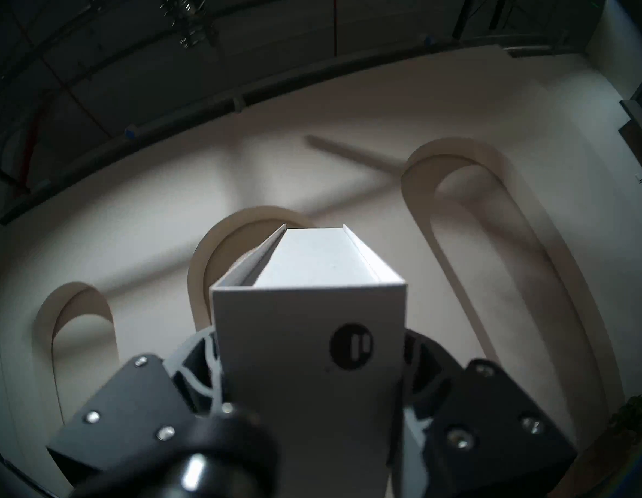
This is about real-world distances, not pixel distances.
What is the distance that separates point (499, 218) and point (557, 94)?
1728 millimetres

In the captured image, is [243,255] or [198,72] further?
[198,72]

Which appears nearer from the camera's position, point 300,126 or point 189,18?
point 300,126

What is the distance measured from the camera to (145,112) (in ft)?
10.193

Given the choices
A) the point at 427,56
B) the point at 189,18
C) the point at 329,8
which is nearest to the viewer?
the point at 427,56

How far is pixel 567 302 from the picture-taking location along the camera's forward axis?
141.3 cm

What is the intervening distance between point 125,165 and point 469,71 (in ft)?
8.822

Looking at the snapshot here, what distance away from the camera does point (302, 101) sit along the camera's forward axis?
5.878 ft

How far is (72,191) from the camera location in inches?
65.75

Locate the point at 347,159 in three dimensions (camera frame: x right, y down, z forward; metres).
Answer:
(0.162, -0.544, 1.601)

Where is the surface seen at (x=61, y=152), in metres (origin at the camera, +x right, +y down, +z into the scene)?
(-3.607, -1.327, 2.927)

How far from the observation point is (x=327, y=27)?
10.247 ft

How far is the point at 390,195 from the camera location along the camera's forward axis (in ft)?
4.931

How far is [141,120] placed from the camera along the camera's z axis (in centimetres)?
317.1

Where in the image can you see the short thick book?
[308, 350]

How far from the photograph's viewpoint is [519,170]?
151.6cm

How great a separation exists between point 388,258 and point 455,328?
469 mm

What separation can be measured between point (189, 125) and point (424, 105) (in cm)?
168.3
